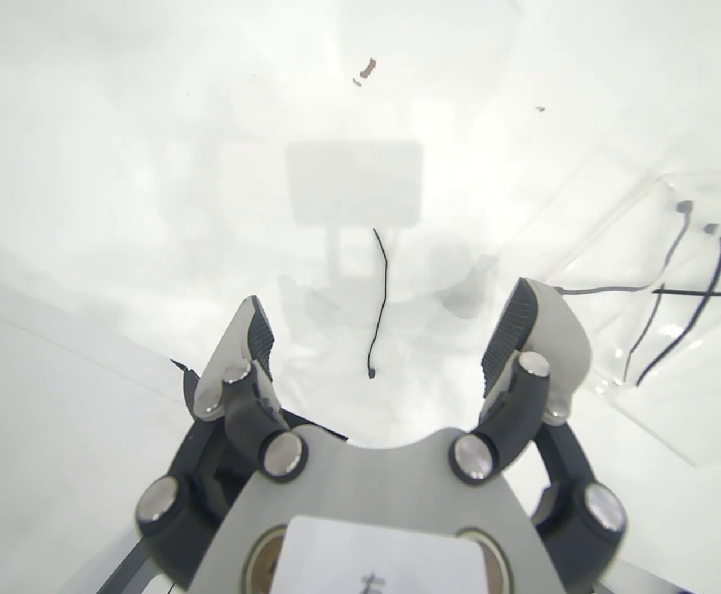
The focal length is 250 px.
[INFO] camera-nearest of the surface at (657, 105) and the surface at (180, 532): the surface at (180, 532)
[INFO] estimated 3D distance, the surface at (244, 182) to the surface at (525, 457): 26.0 centimeters
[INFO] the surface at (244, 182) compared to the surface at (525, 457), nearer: the surface at (244, 182)
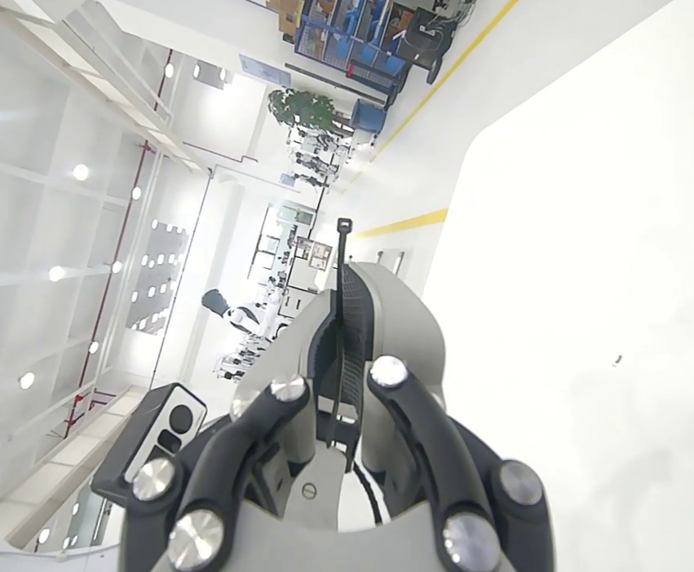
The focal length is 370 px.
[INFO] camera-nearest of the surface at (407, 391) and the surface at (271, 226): the surface at (407, 391)
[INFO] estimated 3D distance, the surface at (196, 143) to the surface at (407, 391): 796.1 centimeters
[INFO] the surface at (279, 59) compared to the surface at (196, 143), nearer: the surface at (279, 59)
